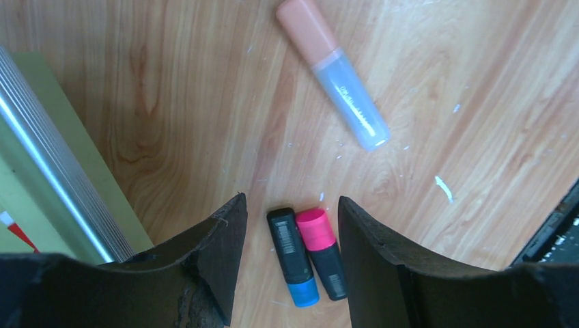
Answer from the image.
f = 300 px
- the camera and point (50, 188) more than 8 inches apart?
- No.
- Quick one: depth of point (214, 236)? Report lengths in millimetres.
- The camera is 90 millimetres from point (214, 236).
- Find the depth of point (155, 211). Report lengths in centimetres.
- Depth: 25.0 centimetres.
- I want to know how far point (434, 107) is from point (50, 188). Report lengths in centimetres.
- 23.1 centimetres
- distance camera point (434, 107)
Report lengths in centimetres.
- 22.3 centimetres, roughly.
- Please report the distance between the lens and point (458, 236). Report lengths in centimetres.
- Approximately 27.7 centimetres.
